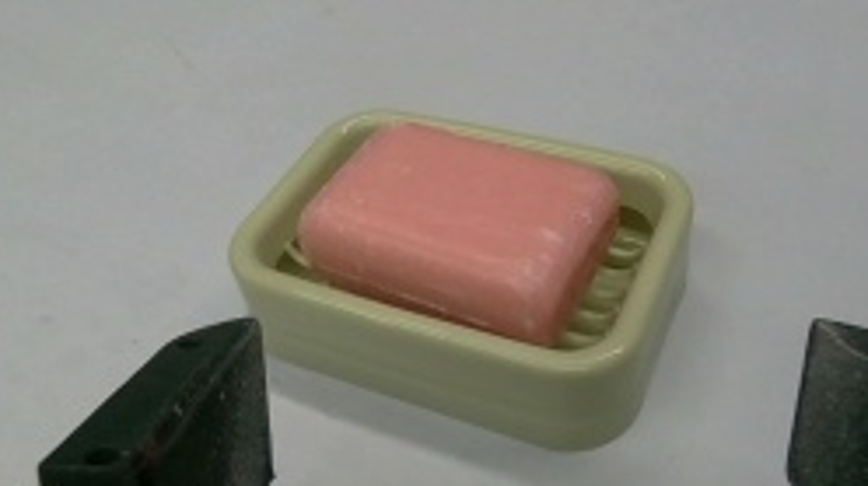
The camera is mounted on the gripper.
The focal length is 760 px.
Input: what length is the soap
I need it in metres.
Output: 0.078 metres
